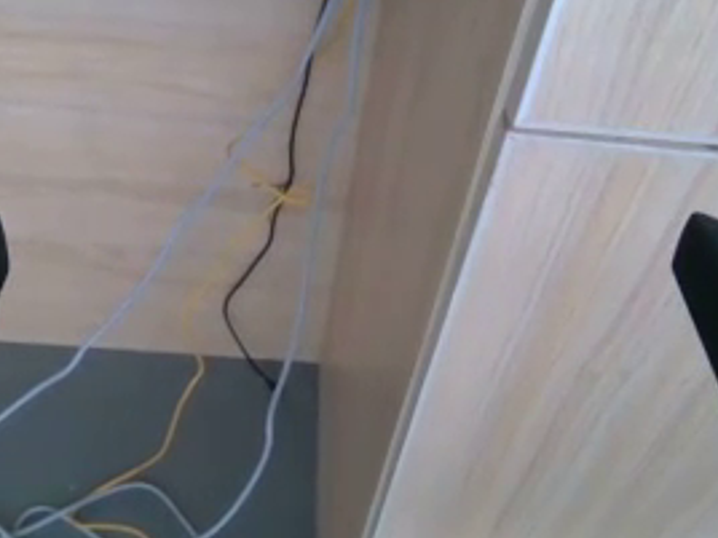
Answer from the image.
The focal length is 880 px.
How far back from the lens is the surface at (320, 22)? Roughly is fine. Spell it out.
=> ninety centimetres
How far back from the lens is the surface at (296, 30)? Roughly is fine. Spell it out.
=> ninety-two centimetres
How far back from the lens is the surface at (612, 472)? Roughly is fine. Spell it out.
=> fifty-nine centimetres
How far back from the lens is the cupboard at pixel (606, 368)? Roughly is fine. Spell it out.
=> fifty-one centimetres
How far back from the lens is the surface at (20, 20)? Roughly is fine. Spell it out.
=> ninety-one centimetres
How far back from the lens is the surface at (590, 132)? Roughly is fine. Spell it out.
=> thirty-nine centimetres
